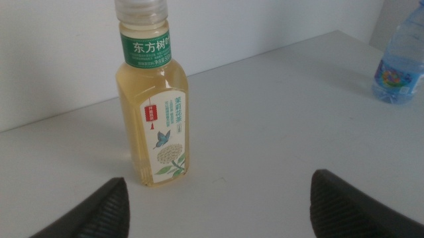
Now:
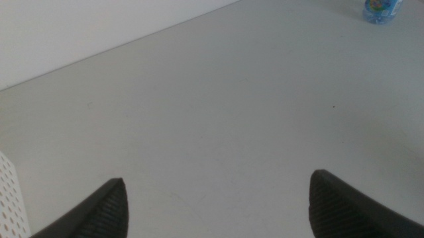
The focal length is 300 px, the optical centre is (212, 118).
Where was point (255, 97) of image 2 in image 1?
[235, 209]
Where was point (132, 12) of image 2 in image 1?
[65, 73]
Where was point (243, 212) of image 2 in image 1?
out of view
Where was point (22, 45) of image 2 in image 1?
out of view
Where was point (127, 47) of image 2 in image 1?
[53, 121]
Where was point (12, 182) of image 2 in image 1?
out of view
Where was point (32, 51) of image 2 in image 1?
out of view
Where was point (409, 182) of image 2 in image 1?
out of view
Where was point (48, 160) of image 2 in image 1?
out of view
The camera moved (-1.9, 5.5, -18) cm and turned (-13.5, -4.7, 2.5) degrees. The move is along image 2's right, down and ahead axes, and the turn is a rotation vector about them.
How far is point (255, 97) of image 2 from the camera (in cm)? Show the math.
In image 1: (235, 209)
Lens distortion: small
Without the rotation = (235, 209) rotated by (13.5, 4.7, -2.5) degrees = (261, 135)
Parallax in y = 135 - 97 = 38 px
Pixels from centre = 135 - 118 = 17 px
Depth = (focal length × move down - pixels from centre × move ahead) / parallax = (300 × 5.5 - 17 × (-18)) / 38 = (1650 - (-306)) / 38 = 1956 / 38 = 51.5 cm
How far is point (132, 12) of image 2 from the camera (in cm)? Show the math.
In image 1: (65, 73)
Lens distortion: small
Without the rotation = (65, 73) rotated by (13.5, 4.7, -2.5) degrees = (83, 6)
Parallax in x = 83 - 132 = -49 px
Pixels from centre = 83 - 212 = -129 px
Depth = (focal length × move right - pixels from centre × move ahead) / parallax = (300 × (-1.9) - (-129) × (-18)) / (-49) = (-570 - 2322) / (-49) = -2892 / (-49) = 59.0 cm
